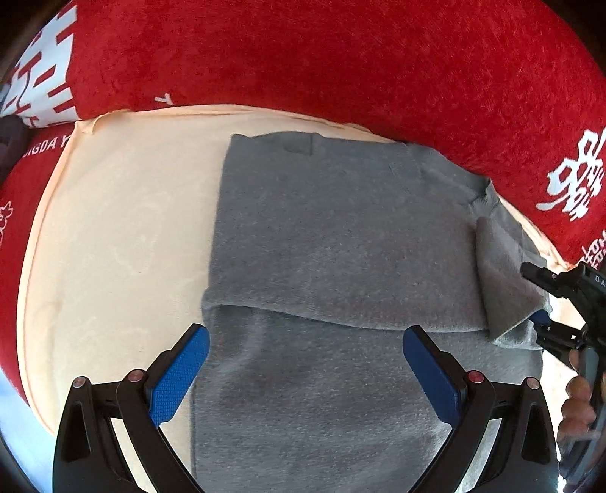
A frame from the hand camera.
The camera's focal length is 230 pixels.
[INFO] pixel (167, 251) depth (from camera): 7.8 inches
[INFO] pixel (153, 203) camera range: 8.2 inches
[INFO] pixel (310, 343) observed depth: 6.9 inches
[INFO] depth of pixel (352, 429): 5.8 inches
